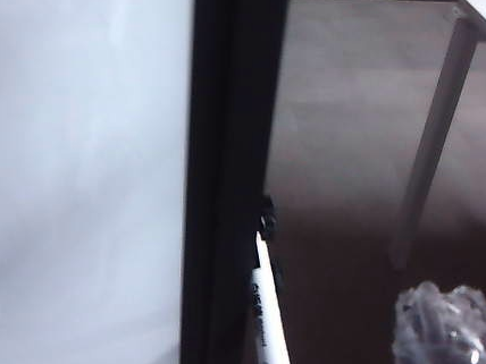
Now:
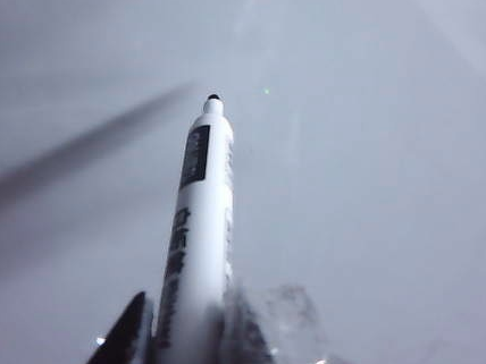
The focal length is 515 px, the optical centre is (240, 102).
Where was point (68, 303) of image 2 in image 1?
out of view
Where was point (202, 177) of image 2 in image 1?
moved
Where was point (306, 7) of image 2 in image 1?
out of view
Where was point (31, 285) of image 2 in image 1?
out of view
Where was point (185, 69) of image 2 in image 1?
out of view
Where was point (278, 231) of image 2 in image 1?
out of view
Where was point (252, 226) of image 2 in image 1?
out of view
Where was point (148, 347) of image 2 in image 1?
on the gripper
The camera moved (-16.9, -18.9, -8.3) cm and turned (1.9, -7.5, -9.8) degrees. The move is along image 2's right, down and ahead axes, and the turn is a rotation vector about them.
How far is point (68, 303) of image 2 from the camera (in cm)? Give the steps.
Same point in image 1: out of view, so can't triangulate
Depth ≈ 29.1 cm
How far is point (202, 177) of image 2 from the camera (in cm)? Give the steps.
Same point in image 1: it moved, so can't triangulate
Depth ≈ 11.5 cm
